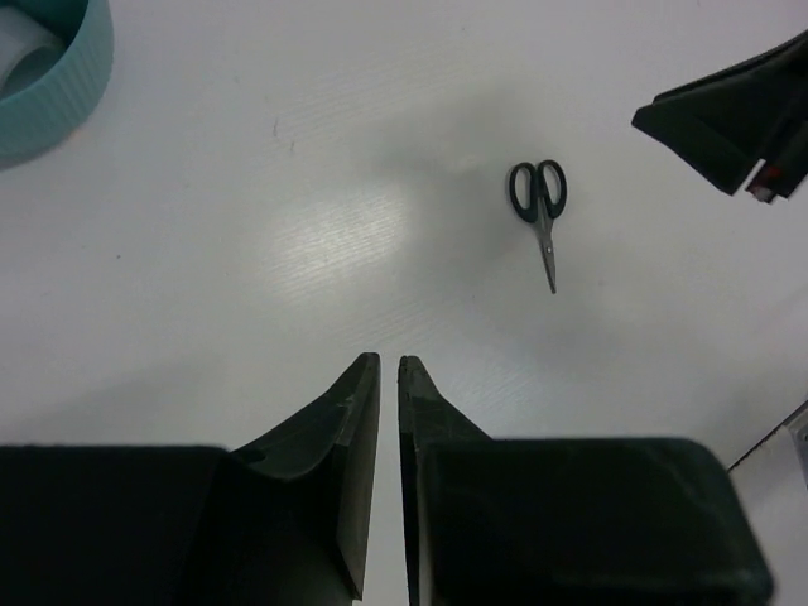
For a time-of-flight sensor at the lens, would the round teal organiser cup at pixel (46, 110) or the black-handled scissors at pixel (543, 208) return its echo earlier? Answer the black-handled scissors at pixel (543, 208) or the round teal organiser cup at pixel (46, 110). The round teal organiser cup.
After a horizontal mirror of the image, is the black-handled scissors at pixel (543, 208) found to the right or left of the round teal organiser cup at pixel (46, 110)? Left.
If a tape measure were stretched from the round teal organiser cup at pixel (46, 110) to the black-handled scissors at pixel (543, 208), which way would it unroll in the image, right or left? Right.
